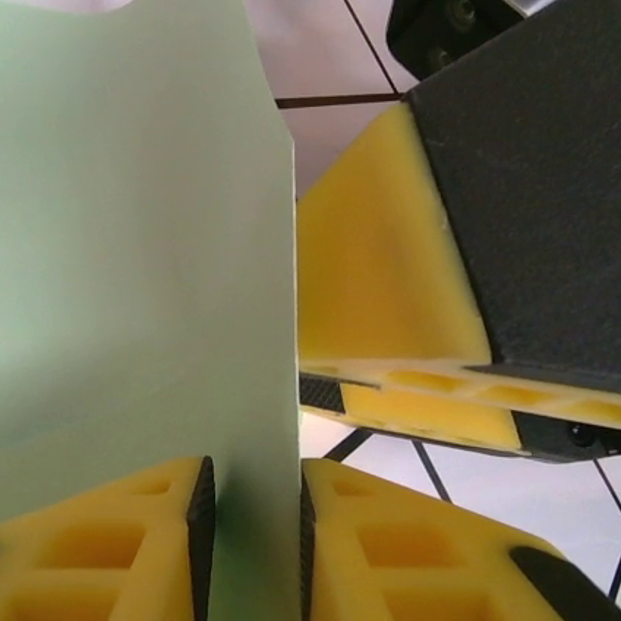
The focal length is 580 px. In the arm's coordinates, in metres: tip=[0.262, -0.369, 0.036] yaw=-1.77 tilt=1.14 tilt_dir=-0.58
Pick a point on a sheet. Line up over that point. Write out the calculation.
Sheet: pixel (87, 211)
Where the gripper would land: (253, 483)
Offset right in the picture ≈ -0.026 m
Offset up in the picture ≈ 0.058 m
Picture right, in the arm's axes = (cos(yaw), sin(yaw)) = (cos(-1.77), sin(-1.77)) = (-0.198, -0.980)
Picture up, in the arm's axes = (-sin(yaw), cos(yaw)) = (0.980, -0.198)
Move = offset right × picture right + offset up × picture up = -0.026 × (-0.198, -0.980) + 0.058 × (0.980, -0.198) = (0.062, 0.014) m
New position = tip + move = (0.262, -0.369) + (0.062, 0.014) = (0.324, -0.355) m
Length of the move = √(0.062² + 0.014²) = 0.064 m
Lined up before the move (within 0.02 m)? 0.064 ≥ 0.02, so no
